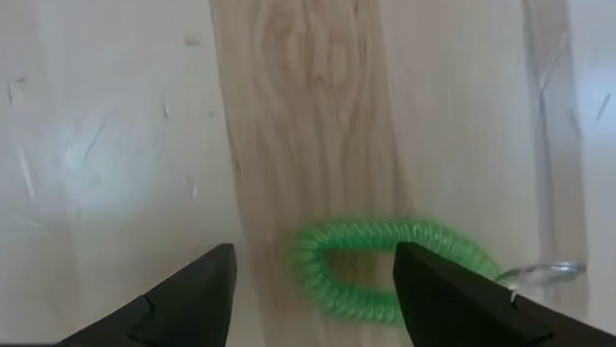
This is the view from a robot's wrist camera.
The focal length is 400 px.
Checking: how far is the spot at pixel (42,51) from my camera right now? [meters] 0.097 meters.
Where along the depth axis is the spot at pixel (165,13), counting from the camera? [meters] 0.103 meters.
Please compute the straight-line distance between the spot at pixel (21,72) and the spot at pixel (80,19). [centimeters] 2.0 centimeters.
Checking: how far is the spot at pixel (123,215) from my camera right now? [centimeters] 10.2 centimeters.
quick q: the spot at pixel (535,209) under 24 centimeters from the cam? Yes.
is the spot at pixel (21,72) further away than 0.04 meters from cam Yes.
